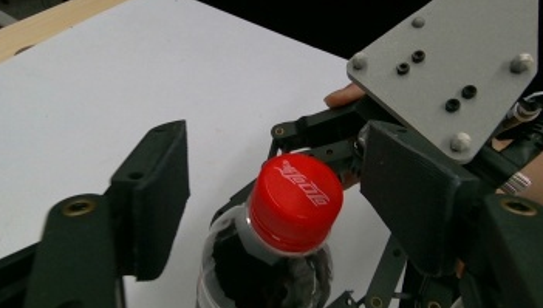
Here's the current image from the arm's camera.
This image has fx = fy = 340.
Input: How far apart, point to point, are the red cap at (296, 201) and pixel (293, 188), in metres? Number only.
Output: 0.005
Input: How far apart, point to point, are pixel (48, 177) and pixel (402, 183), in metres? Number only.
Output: 0.315
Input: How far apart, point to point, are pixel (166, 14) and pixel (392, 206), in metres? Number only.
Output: 0.509
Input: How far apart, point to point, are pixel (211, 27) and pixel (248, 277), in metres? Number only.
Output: 0.450
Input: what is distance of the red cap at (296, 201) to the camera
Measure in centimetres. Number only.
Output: 11.5
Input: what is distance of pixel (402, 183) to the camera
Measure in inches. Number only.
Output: 3.5
